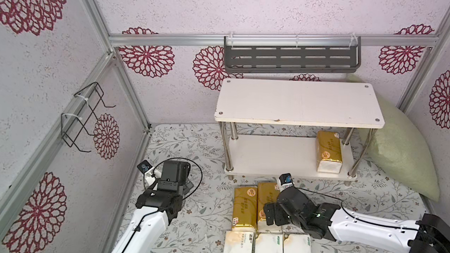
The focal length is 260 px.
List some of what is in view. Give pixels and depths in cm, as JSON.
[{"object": "white two-tier shelf", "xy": [355, 103], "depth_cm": 81.3}]
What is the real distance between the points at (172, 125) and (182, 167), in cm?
65.2
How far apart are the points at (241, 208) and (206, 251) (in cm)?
18.0
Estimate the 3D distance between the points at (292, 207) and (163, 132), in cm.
79.7
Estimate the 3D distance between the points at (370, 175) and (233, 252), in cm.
62.4
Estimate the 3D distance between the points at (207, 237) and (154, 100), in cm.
65.5
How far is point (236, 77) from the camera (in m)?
1.095
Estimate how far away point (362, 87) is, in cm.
86.8
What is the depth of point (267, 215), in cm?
77.8
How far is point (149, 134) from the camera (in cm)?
123.4
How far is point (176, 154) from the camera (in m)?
1.134
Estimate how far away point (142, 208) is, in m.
0.548
